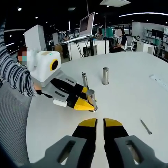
<question>Would you say pixel (x=128, y=46) or the bare metal pin at (x=105, y=75) is farther from the camera?</question>
<answer>Pixel (x=128, y=46).</answer>
<question>Would you say pixel (x=146, y=77) or the loose cotter pin at (x=145, y=126) is farther from the camera?</question>
<answer>Pixel (x=146, y=77).</answer>
<question>Would you say pixel (x=129, y=47) or pixel (x=54, y=131) is farther from the camera?</question>
<answer>Pixel (x=129, y=47).</answer>
